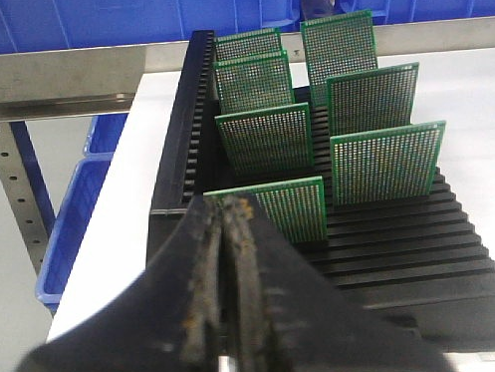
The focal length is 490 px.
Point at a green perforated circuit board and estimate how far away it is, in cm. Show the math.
Position in the image: (371, 100)
Edges: (327, 105), (414, 93)
Apparent span = √((414 - 327)² + (105 - 93)²) = 88 px
Actual span ≈ 6.3 cm
Depth = focal length × actual span / apparent span = 490 × 6.3 / 88 = 35.1 cm
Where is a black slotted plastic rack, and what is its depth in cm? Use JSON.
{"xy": [410, 259], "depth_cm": 27.6}
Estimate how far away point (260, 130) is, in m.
0.33
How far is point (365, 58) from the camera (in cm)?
43.0
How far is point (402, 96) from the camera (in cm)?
35.5
